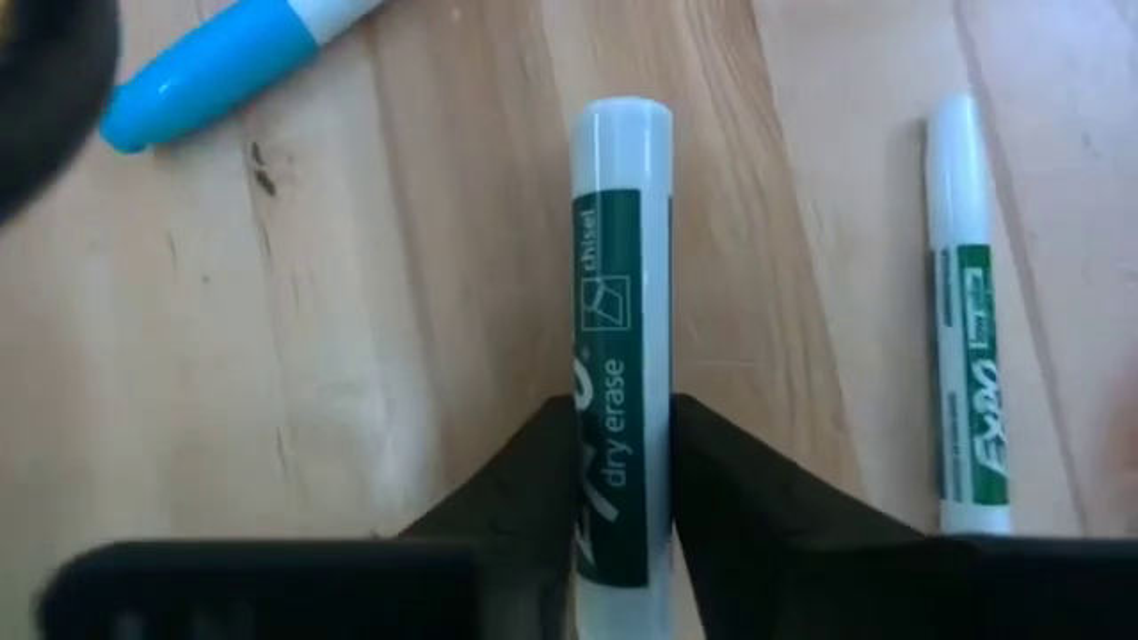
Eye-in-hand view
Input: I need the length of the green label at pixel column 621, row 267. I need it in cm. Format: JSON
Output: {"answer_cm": 6}
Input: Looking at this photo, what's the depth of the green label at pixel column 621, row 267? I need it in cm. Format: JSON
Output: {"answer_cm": 9}
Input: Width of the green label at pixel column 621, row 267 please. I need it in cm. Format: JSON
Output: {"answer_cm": 1}
